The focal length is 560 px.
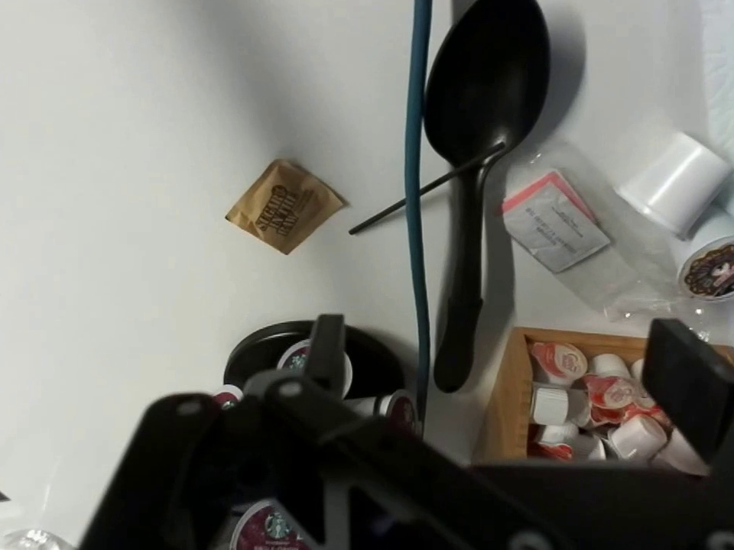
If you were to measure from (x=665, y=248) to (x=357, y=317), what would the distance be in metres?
0.215

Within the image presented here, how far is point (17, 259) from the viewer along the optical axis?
1.325 feet

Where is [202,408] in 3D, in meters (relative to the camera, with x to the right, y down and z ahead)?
(-0.031, 0.025, 0.108)

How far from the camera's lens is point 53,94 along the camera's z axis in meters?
0.323

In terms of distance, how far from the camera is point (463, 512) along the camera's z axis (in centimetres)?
7.4

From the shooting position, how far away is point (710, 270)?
1.054 feet

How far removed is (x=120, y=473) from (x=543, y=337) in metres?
0.359

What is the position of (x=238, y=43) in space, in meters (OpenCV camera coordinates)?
(-0.067, -0.121, 0.297)

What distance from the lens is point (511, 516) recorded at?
0.073 metres

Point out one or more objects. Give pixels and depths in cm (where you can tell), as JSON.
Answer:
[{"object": "black spoon", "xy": [472, 202], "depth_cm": 32.5}, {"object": "counter", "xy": [86, 199], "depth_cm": 36.7}, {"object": "cable", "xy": [417, 222]}]

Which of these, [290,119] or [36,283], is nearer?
[290,119]

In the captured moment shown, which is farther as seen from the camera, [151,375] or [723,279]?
[151,375]

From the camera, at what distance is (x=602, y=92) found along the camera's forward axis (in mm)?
300

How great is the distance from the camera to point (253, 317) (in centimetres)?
42.3

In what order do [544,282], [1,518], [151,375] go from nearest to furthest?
[544,282]
[151,375]
[1,518]

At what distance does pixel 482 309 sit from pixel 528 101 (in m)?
0.165

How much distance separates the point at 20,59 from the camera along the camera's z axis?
312mm

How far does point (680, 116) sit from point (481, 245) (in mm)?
136
